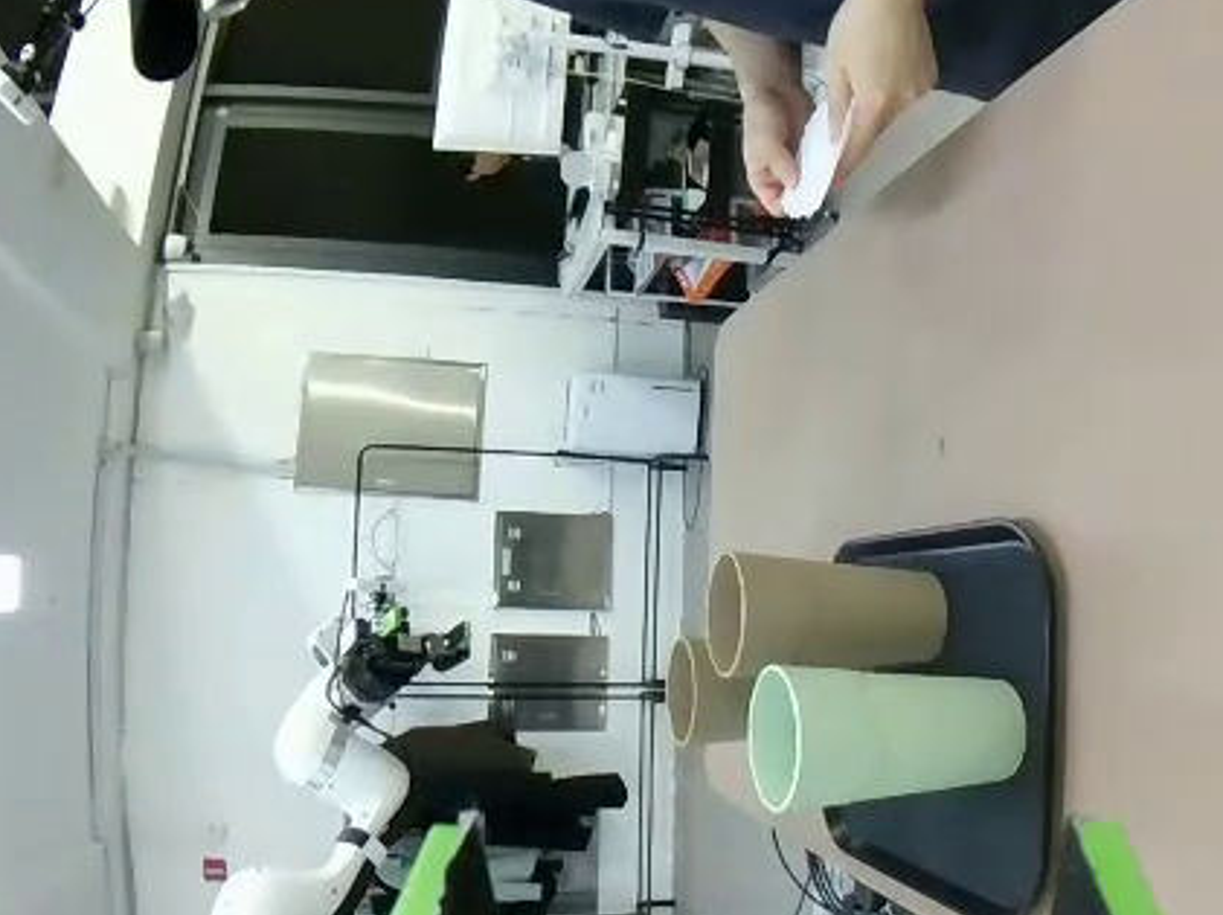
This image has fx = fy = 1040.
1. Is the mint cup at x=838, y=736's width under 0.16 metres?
yes
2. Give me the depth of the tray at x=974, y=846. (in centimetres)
67.9 centimetres
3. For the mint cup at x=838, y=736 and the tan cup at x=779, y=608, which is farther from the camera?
the tan cup
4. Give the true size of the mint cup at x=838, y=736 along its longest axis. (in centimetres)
17.2 centimetres
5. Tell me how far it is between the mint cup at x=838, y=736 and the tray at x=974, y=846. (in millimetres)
176 millimetres
